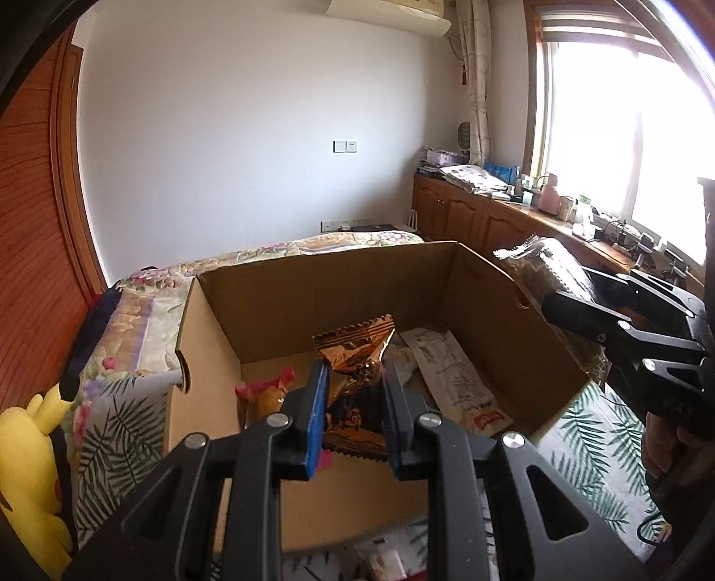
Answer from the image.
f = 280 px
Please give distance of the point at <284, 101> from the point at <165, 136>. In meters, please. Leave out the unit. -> 0.81
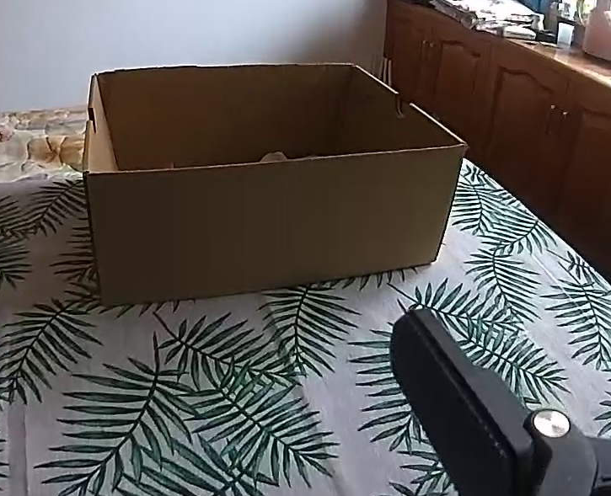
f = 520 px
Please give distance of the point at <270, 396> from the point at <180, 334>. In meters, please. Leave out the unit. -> 0.09
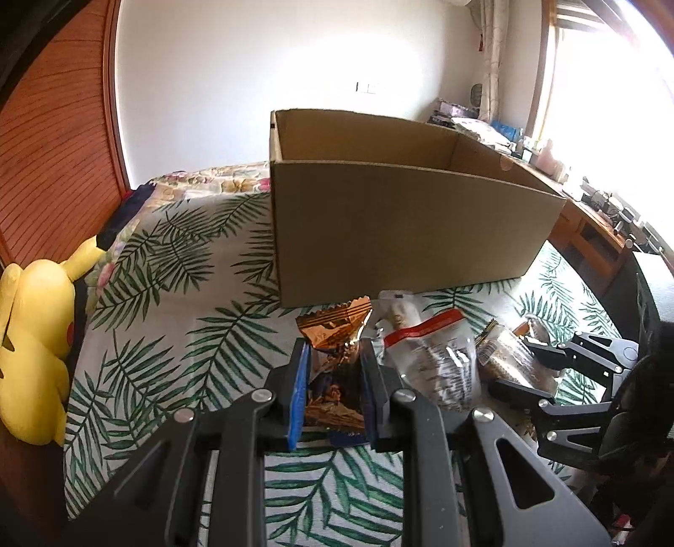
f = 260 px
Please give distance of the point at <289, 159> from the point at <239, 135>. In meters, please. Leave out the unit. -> 1.70
